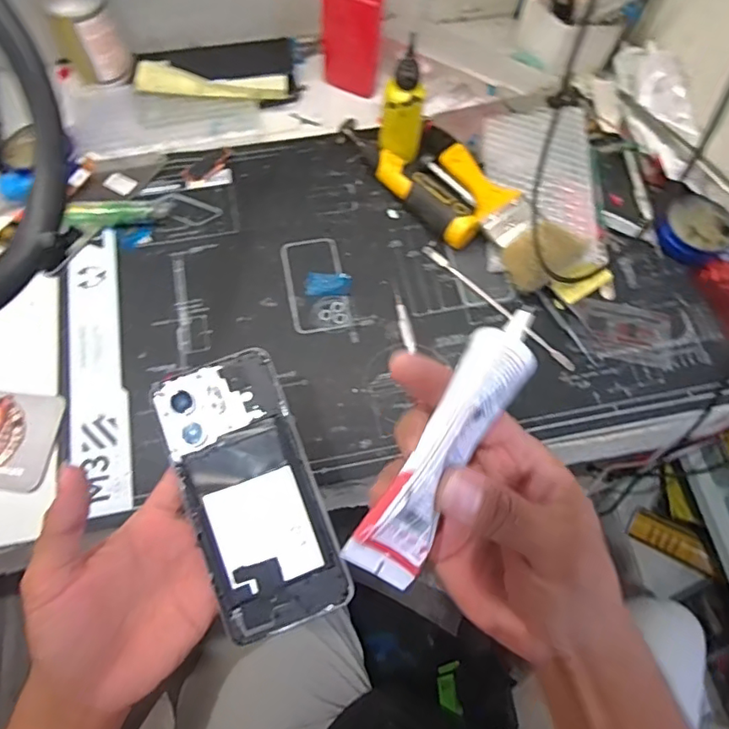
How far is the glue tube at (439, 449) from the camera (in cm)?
23.7
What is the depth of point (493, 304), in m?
0.47
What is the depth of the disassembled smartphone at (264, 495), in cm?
33.2
